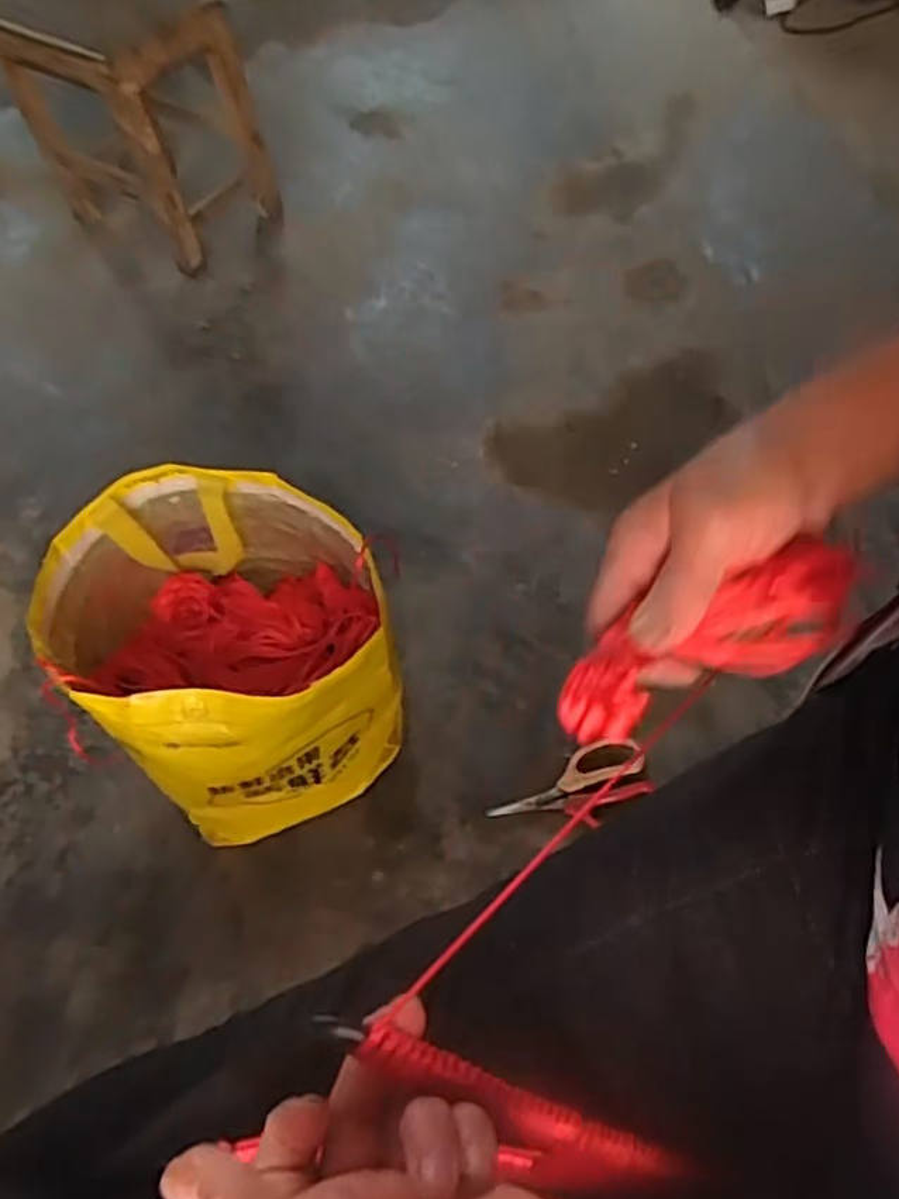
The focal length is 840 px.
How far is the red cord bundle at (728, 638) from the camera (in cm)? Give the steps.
Edge pixels: (556, 705), (857, 573)
Real size ≈ 13.2 cm
Apparent size = √((857 − 556)² + (705 − 573)²) = 329 px
Depth = focal length × real size ÷ apparent size = 840 × 13.2 ÷ 329 = 33.7 cm
